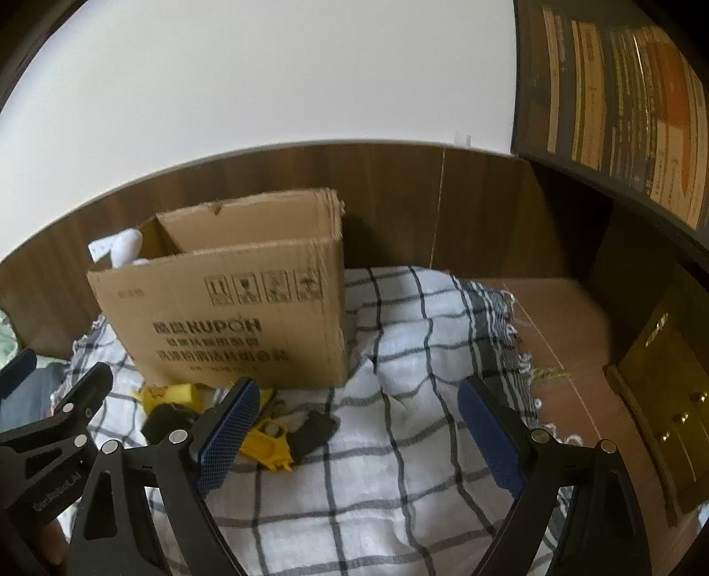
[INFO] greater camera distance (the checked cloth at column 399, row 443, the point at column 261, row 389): The point at column 261, row 389.
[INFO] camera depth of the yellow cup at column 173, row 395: 207 millimetres.
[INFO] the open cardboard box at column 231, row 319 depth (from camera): 192 millimetres.
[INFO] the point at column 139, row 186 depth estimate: 277 millimetres.
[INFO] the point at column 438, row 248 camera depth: 394 millimetres.
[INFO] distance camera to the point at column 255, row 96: 270 millimetres.
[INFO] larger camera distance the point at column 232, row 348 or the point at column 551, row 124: The point at column 551, row 124.
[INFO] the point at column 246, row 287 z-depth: 176 millimetres.
